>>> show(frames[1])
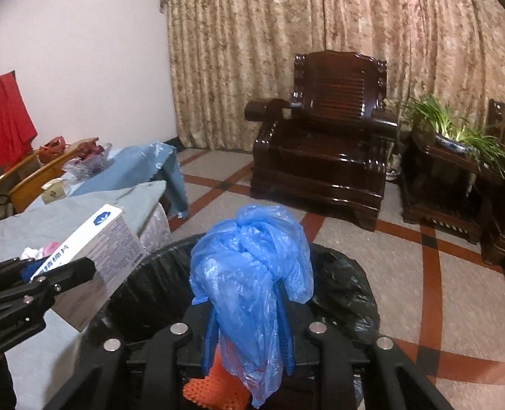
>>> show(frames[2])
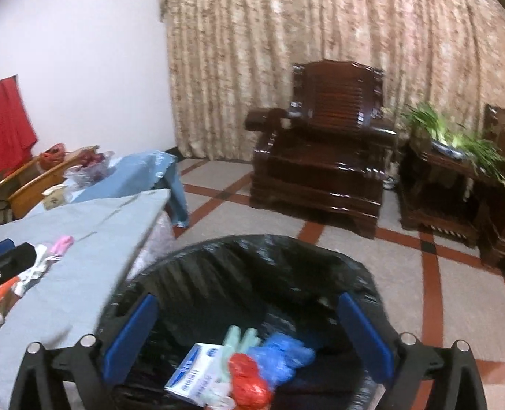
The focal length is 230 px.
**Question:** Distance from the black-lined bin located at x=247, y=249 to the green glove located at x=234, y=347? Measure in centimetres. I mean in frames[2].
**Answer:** 15.3 cm

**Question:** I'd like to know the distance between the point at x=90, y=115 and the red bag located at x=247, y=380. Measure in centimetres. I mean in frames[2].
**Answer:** 229.5 cm

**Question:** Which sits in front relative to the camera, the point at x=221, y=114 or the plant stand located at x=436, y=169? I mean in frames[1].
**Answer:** the plant stand located at x=436, y=169

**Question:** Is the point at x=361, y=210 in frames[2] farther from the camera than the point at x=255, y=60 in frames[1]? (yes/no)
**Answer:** no

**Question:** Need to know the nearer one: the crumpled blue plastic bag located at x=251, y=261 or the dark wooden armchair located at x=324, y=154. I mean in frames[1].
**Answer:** the crumpled blue plastic bag

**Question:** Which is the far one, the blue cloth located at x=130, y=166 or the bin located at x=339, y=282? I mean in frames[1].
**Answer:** the blue cloth

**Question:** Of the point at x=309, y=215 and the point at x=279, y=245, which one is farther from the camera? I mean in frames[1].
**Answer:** the point at x=309, y=215

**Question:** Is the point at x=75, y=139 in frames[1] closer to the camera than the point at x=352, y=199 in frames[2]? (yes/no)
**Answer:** no

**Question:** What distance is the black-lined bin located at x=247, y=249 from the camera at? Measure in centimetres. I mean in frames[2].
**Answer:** 33.5 cm

